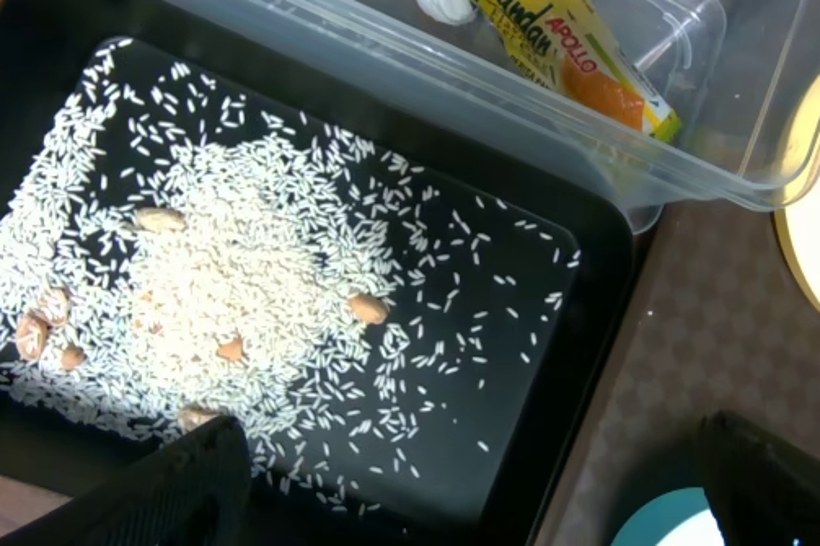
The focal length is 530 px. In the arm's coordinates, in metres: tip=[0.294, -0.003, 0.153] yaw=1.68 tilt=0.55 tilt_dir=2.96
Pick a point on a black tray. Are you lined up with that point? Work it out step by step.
Black tray: at (69, 8)
Going straight down, the gripper lands at: (408, 347)
Gap right in the image ≈ -0.144 m
Gap up in the image ≈ 0.143 m
Image right, in the arm's axes = (cos(yaw), sin(yaw)) = (cos(1.68), sin(1.68)) = (-0.109, 0.994)
Image up, in the arm's axes = (-sin(yaw), cos(yaw)) = (-0.994, -0.109)
Move = gap right × image right + gap up × image up = -0.144 × (-0.109, 0.994) + 0.143 × (-0.994, -0.109) = (-0.126, -0.159) m
New position = tip + move = (0.294, -0.003) + (-0.126, -0.159) = (0.168, -0.162) m
Distance to move = √((-0.126)² + (-0.159)²) = 0.203 m
Lined up (within 0.02 m)? 0.203 ≥ 0.02, so no
